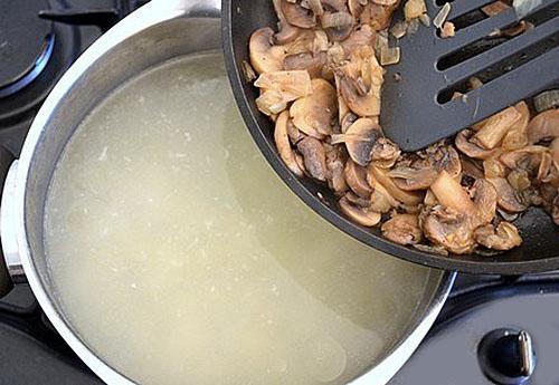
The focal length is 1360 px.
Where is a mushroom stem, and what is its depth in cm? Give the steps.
Pixel: (452, 194)
Endpoints: (436, 179), (473, 213)
Apparent span = √((473 - 436)² + (213 - 179)²) = 50 px
Physical span ≈ 2.7 cm
Distance = focal length × physical span / apparent span = 1360 × 2.7 / 50 = 73.4 cm
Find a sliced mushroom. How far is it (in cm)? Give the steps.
Pixel: (362, 83)
Endpoints: (361, 47), (363, 115)
Apparent span = √((363 - 361)² + (115 - 47)²) = 68 px
Physical span ≈ 3.7 cm
Distance = focal length × physical span / apparent span = 1360 × 3.7 / 68 = 74.0 cm
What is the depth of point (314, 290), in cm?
79.8
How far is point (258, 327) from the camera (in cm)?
79.1
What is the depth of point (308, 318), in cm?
79.3
